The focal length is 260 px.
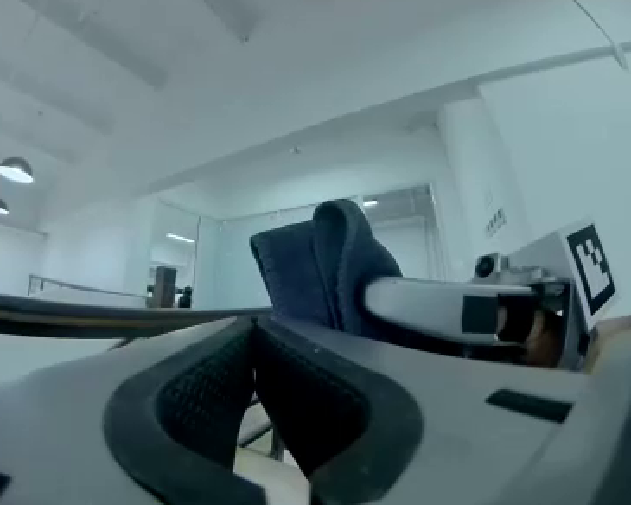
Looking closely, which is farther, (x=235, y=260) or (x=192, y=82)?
(x=235, y=260)

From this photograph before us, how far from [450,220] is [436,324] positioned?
3939 millimetres

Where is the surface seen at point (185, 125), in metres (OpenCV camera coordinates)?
(-1.461, -1.443, 2.495)

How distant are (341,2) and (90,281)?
5031mm

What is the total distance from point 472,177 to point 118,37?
4.533m

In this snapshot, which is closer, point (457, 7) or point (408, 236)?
point (457, 7)

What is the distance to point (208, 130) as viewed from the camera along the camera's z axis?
2341 millimetres

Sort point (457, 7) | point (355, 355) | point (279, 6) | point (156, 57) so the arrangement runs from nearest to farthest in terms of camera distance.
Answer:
point (355, 355) → point (457, 7) → point (279, 6) → point (156, 57)

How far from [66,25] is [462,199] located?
5.516 meters

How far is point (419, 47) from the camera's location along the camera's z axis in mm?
1617

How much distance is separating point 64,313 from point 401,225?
4.302 m

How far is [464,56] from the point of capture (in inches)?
58.65

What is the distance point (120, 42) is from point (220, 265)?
403.3 cm

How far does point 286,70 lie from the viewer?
6.786ft

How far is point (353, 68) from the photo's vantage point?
1809 millimetres

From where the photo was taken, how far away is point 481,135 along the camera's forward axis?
6.463ft

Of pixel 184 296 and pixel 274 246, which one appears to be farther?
pixel 184 296

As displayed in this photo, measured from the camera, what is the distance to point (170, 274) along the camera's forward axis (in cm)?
228.5

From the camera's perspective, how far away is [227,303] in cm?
454.1

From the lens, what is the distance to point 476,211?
8.934 ft

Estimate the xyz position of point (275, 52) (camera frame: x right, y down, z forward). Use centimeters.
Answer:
(-32.3, -202.2, 215.2)

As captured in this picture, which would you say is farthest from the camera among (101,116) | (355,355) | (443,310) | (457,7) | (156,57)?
(101,116)

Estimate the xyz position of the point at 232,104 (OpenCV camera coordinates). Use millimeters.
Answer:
(-802, -1494, 2263)
